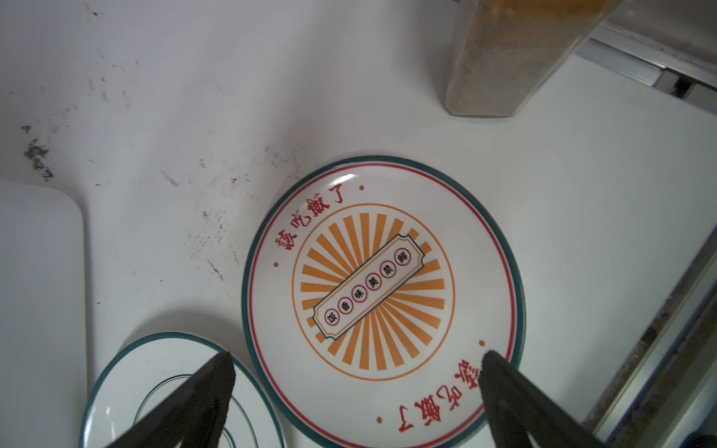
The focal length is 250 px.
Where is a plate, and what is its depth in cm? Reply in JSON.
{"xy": [382, 293], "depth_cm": 17.3}
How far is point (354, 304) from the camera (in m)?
0.177
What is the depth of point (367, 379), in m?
0.174
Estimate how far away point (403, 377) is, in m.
0.168
